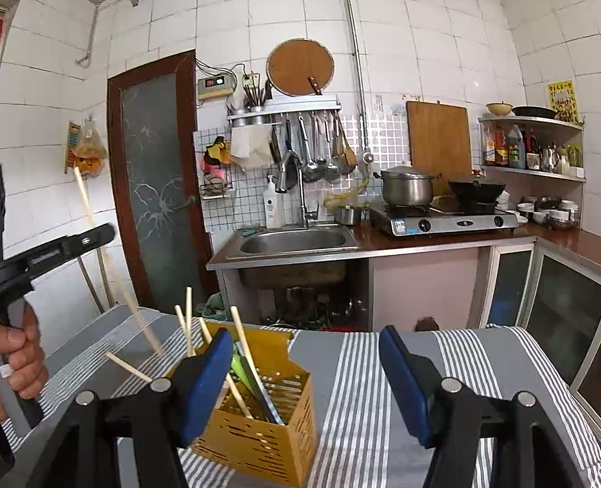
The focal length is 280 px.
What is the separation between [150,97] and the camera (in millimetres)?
1361

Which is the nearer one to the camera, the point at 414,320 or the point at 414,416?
the point at 414,416

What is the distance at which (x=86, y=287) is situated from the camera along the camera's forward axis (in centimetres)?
140.0

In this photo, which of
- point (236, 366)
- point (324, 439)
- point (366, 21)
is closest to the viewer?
point (236, 366)

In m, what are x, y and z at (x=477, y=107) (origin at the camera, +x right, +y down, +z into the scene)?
(1.141, -0.901, 1.380)

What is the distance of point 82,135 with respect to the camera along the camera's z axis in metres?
1.27

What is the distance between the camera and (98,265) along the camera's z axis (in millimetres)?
1550

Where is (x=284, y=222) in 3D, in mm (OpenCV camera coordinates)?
(-87, -119, 1524)

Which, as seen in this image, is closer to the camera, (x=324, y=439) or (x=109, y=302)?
(x=324, y=439)

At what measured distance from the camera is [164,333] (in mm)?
538

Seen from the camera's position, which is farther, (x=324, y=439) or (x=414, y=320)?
(x=414, y=320)

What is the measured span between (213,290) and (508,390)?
1641mm

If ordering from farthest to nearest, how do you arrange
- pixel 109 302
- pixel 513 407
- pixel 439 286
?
pixel 109 302, pixel 439 286, pixel 513 407

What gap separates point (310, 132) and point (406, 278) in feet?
2.86

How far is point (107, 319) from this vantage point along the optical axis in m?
0.58

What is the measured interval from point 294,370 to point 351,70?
5.165 feet

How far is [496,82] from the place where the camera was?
1325 millimetres

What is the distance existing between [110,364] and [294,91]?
146.2 cm

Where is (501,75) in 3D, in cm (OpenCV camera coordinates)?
(140.5, -122.0, 130.7)

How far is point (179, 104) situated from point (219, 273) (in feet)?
3.54

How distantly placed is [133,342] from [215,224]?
112.1 centimetres

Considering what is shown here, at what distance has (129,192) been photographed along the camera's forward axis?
1516mm

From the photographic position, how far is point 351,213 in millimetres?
1416
